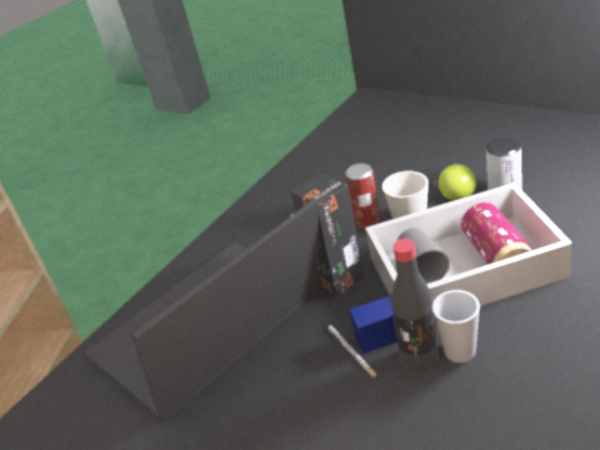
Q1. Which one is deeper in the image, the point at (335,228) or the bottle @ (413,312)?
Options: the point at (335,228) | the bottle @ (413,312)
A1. the point at (335,228)

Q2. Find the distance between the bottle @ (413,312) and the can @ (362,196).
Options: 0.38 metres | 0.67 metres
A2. 0.38 metres

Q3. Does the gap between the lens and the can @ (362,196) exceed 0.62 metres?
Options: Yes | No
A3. Yes

